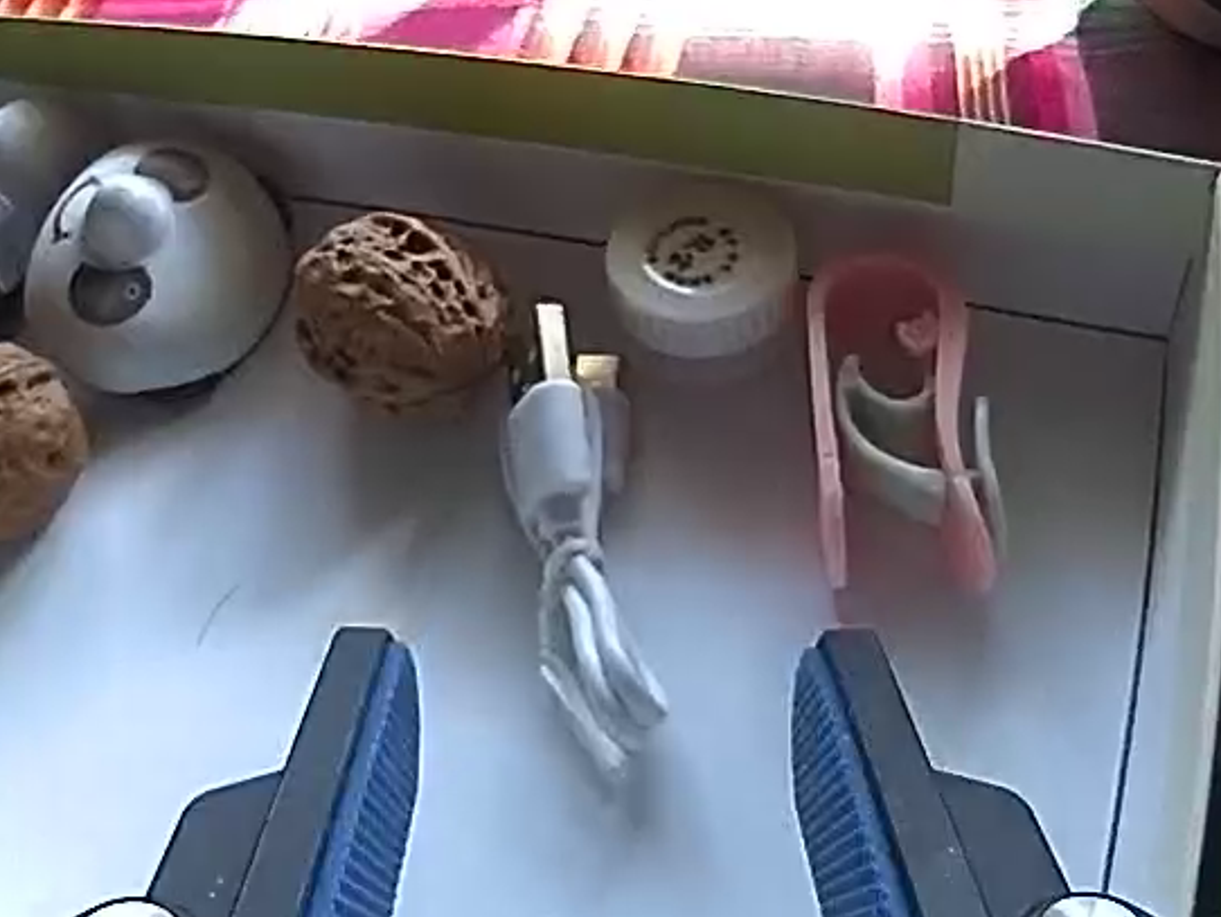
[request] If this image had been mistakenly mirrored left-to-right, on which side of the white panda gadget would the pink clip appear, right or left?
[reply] Left.
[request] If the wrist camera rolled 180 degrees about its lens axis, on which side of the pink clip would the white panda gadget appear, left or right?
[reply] Right.
